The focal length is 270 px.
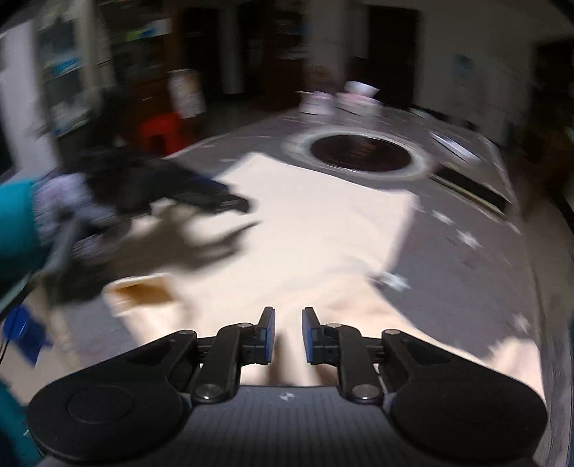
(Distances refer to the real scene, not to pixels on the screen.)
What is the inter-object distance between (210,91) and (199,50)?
2.777 feet

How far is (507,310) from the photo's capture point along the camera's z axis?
8.24 inches

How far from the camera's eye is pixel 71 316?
0.708 ft

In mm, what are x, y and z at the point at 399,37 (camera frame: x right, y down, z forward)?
(1959, -3647, 3211)

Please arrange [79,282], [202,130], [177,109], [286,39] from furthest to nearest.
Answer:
[286,39] > [202,130] > [177,109] > [79,282]

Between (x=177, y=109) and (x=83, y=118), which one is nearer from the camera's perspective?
(x=83, y=118)

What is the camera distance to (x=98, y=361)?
7.19 inches

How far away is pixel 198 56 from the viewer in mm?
3608

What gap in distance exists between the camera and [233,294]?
9.38 inches

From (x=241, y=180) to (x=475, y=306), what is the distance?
360mm

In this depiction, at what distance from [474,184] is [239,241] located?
44.2 cm

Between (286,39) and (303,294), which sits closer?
(303,294)

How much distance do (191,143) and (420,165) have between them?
2072 millimetres

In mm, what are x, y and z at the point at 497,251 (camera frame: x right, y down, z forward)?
(286, 4, 279)

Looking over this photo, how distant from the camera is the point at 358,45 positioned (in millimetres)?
3547

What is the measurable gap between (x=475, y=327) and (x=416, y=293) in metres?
0.072

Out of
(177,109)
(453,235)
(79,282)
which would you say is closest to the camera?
(79,282)

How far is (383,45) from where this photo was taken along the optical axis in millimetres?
3438

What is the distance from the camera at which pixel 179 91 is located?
6.129ft

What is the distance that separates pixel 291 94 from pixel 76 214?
4192 mm

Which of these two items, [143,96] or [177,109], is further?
[177,109]

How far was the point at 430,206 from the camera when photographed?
0.357 meters

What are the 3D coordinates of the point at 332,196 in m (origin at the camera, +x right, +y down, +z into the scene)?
(0.064, -0.073, 0.364)
